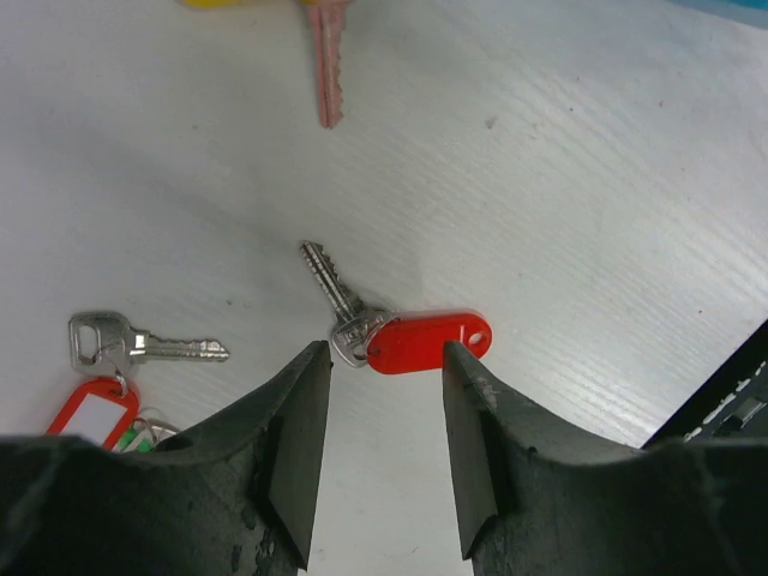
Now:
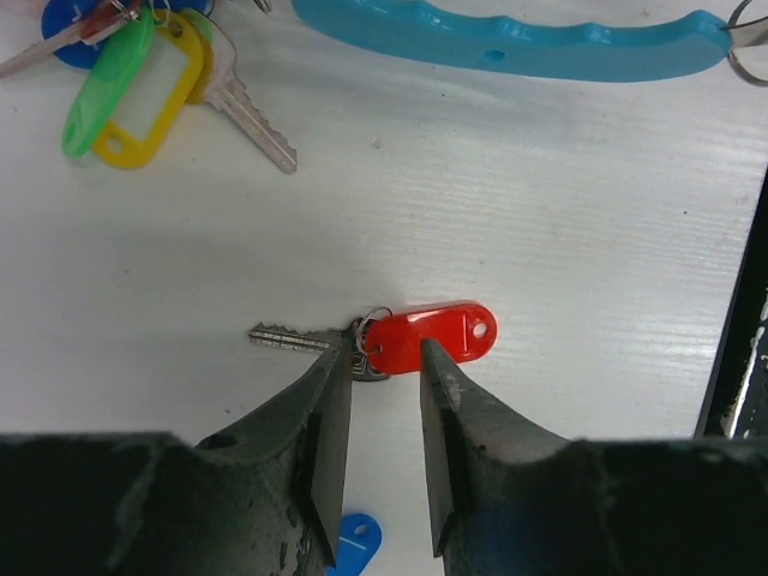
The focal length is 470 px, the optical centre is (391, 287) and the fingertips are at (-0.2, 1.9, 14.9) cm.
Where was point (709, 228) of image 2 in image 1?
[710, 333]
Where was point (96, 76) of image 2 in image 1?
out of view
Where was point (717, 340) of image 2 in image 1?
[662, 422]
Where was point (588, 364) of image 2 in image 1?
[556, 398]
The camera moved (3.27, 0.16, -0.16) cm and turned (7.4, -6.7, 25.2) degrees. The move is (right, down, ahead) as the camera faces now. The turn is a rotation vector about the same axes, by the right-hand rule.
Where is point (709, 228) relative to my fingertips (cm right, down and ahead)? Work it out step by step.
Match in image 1: (710, 333)
Lens distortion: small
With the camera's turn undone = (710, 333) rotated by (-7.4, 6.7, -25.2) degrees = (798, 233)
Parallax in x = 798 - 709 = 89 px
Pixels from centre = 798 - 391 = 407 px
Depth = (focal length * move right - pixels from centre * move ahead) / parallax = (470 * 3.27 - 407 * (-0.16)) / 89 = (1536.9 - (-65.12)) / 89 = 1602.02 / 89 = 18.0 cm
Right of the camera ~ 12.3 cm
Down from the camera ~ -2.3 cm
From the fingertips = (right, down, depth) - fingertips = (12.3, -2.3, 18.0) - (-0.2, 1.9, 14.9) = (12.5, -4.2, 3.1) cm
If I closed now, would that point be between the fingertips? no
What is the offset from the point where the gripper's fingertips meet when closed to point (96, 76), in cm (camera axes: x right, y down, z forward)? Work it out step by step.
Match in image 1: out of view, so can't triangulate
Depth ~ 13.4 cm
Right of the camera = (x - centre x) * depth / focal length = (96 - 391) * 13.4 / 470 = -8.4 cm
Down from the camera = (y - centre y) * depth / focal length = (76 - 287) * 13.4 / 470 = -6.0 cm
From the fingertips = (right, down, depth) - fingertips = (-8.4, -6.0, 13.4) - (-0.2, 1.9, 14.9) = (-8.2, -7.9, -1.5) cm
If I closed now, would that point be between the fingertips? no
